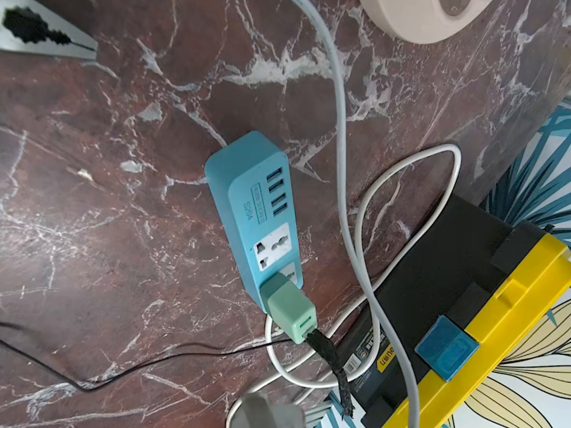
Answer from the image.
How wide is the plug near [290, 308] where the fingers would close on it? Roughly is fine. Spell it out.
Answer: Three centimetres.
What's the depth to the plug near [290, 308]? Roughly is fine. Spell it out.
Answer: Twenty-nine centimetres.
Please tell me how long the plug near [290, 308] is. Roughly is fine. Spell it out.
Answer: Six centimetres.
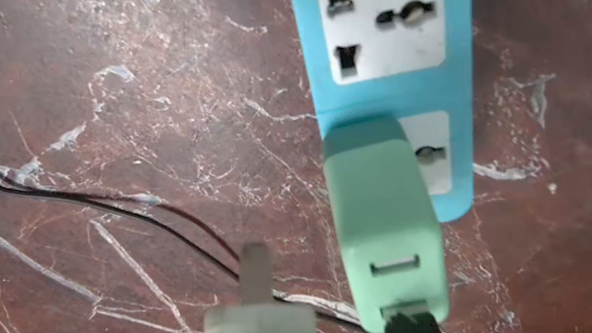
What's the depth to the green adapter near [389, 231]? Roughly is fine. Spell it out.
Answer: Twelve centimetres.
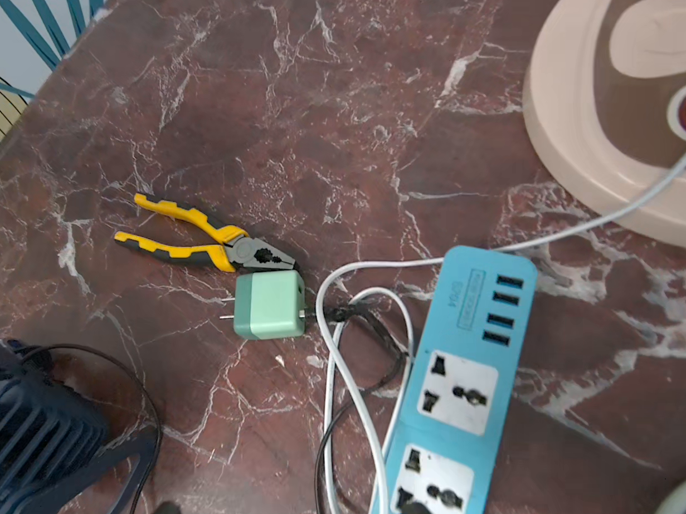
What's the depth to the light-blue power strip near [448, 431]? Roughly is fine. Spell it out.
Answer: Twenty centimetres.
